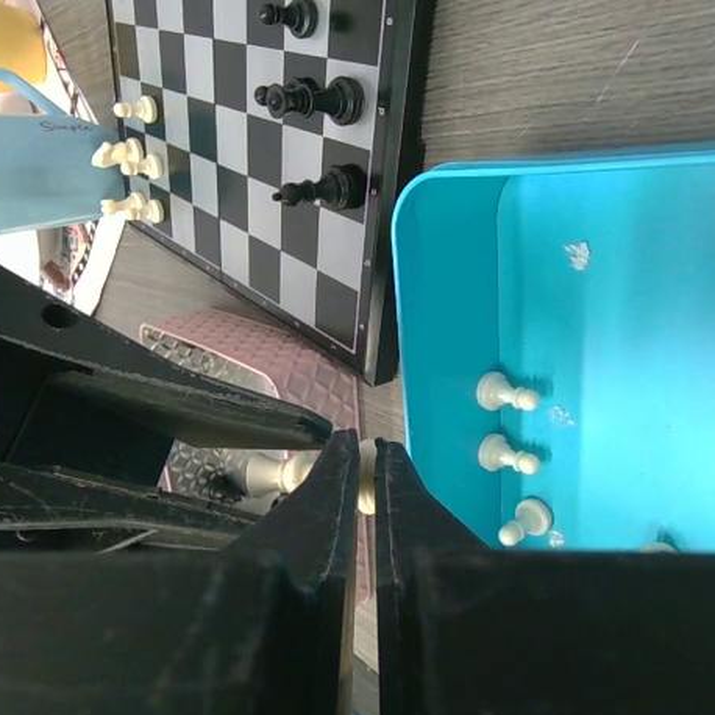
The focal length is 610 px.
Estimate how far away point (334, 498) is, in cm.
10.1
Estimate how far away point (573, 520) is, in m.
0.25
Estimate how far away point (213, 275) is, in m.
0.39
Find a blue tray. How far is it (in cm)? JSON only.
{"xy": [706, 420], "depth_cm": 19.6}
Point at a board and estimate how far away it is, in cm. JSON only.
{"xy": [313, 264], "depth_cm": 30.5}
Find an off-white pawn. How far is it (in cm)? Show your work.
Pixel: (494, 394)
Edge pixels: (476, 391), (534, 391)
Size in the image = 534 - 476 = 58 px
Real size ≈ 2.3 cm
Depth = focal length * real size / size in the image = 610 * 2.3 / 58 = 24.2 cm
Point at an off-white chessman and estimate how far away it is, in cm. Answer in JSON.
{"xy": [136, 206], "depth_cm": 41.5}
